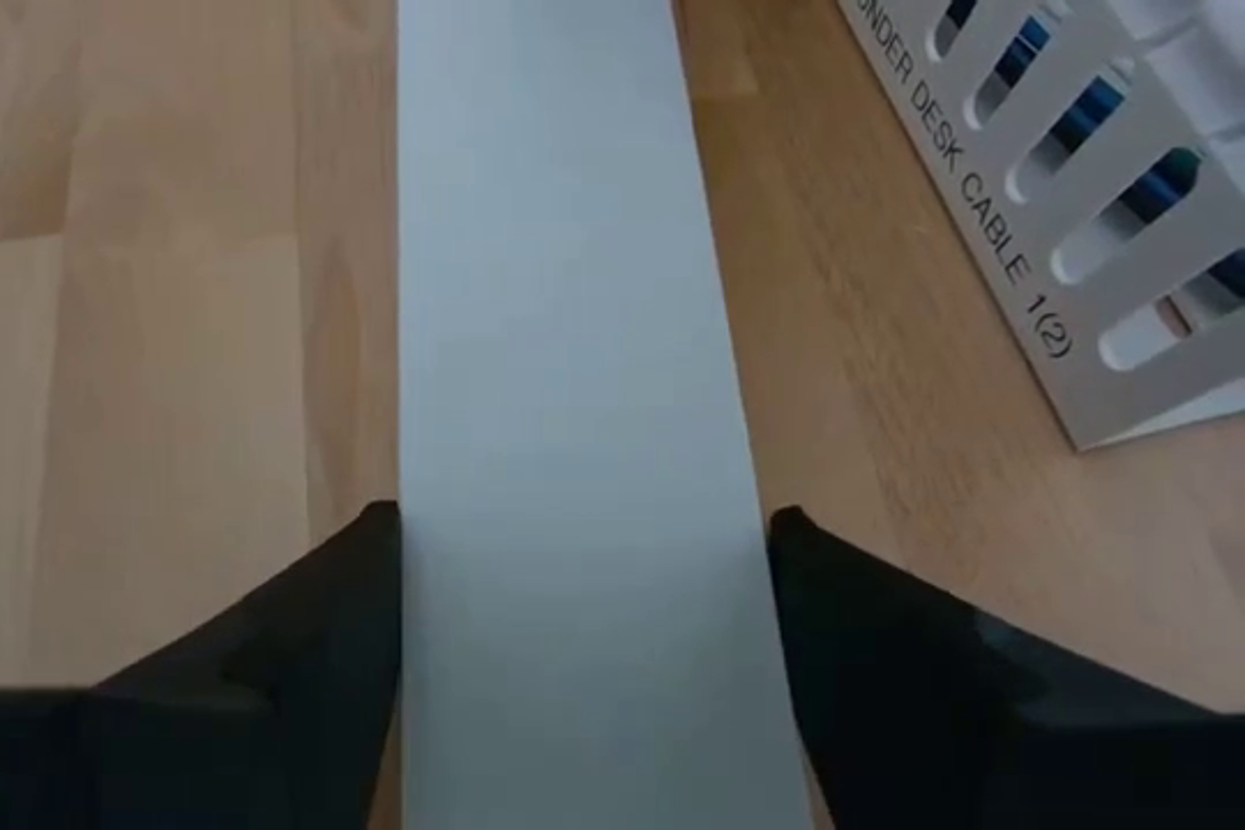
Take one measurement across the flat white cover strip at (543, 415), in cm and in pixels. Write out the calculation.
Physical size ≈ 5.1 cm
Edge pixels: (399, 417), (742, 413)
Size in pixels = sqrt((742 - 399)^2 + (417 - 413)^2) = 343 px
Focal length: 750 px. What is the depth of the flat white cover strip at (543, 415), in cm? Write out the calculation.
Distance from the camera = focal length * physical size / size in pixels = 750 * 5.1 / 343 = 11.2 cm
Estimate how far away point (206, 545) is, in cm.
12.0
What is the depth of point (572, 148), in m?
0.13
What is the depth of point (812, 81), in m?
0.15
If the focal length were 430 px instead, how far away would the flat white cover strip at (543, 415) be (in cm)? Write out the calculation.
Distance from the camera = focal length * physical size / size in pixels = 430 * 5.1 / 343 = 6.4 cm
